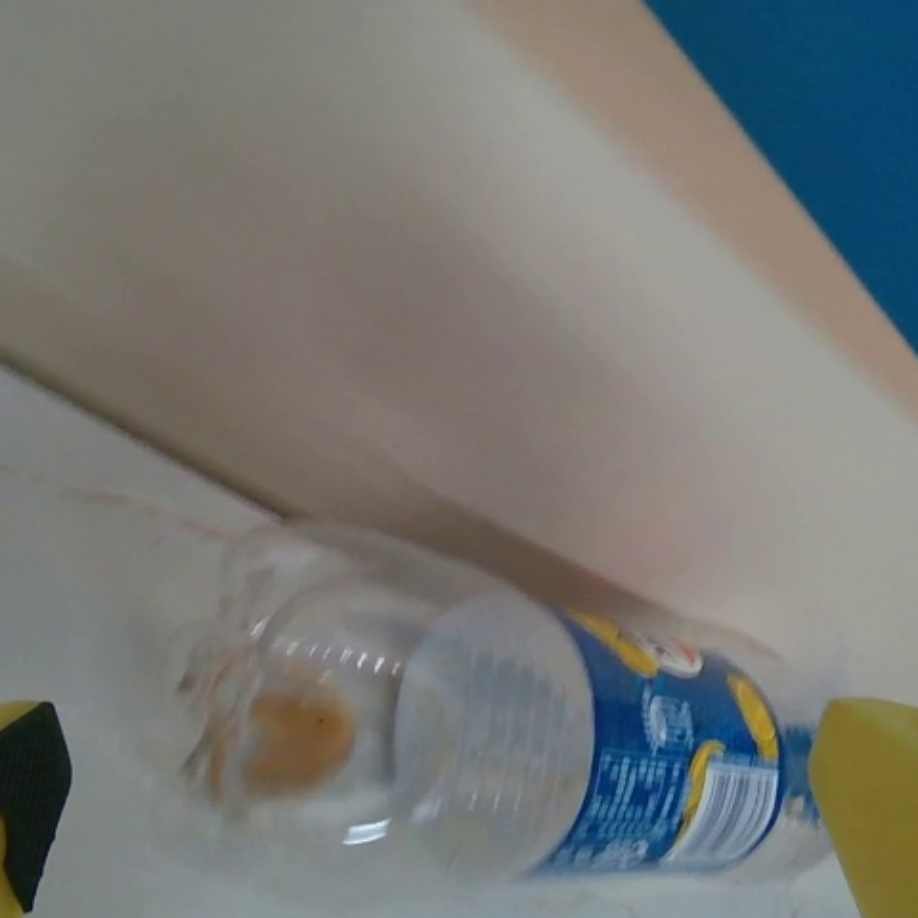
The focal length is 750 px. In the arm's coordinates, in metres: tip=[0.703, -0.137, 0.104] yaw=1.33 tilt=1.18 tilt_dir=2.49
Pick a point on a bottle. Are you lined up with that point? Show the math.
Bottle: pixel (404, 727)
Spot straight below the gripper: (251, 782)
Gap right in the image ≈ 0.017 m
Gap up in the image ≈ 0.008 m
Image right, in the arm's axes = (cos(yaw), sin(yaw)) = (cos(1.33), sin(1.33)) = (0.238, 0.971)
Image up, in the arm's axes = (-sin(yaw), cos(yaw)) = (-0.971, 0.238)
Move = gap right × image right + gap up × image up = 0.017 × (0.238, 0.971) + 0.008 × (-0.971, 0.238) = (-0.004, 0.018) m
Target = tip + move = (0.703, -0.137) + (-0.004, 0.018) = (0.699, -0.119) m
Distance to move = √((-0.004)² + 0.018²) = 0.018 m
Lined up (within 0.02 m)? 0.018 < 0.02, so yes
